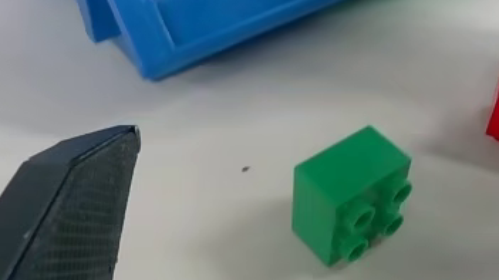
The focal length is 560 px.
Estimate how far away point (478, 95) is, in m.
0.243
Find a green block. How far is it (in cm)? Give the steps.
Pixel: (351, 189)
Edge pixels: (296, 234), (406, 156)
Apparent span = √((406 − 296)² + (234 − 156)²) = 135 px
Actual span ≈ 4.4 cm
Distance from the camera = focal length × actual span / apparent span = 560 × 4.4 / 135 = 18.3 cm
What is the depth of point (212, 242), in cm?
18.5
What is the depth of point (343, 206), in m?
0.165
